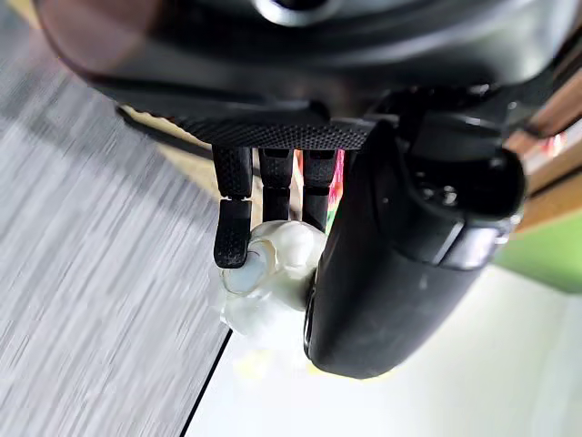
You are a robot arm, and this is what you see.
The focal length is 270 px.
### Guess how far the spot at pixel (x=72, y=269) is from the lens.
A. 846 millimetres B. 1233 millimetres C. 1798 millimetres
A.

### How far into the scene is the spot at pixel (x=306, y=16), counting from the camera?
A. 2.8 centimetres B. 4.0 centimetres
B.

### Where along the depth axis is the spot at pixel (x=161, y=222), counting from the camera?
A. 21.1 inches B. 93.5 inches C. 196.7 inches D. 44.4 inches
D.

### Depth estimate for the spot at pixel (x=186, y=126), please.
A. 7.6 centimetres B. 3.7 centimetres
A.

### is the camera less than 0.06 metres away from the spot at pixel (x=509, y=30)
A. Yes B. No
A.

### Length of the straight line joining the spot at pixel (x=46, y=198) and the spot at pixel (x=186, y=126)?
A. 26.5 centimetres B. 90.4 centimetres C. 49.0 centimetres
B.

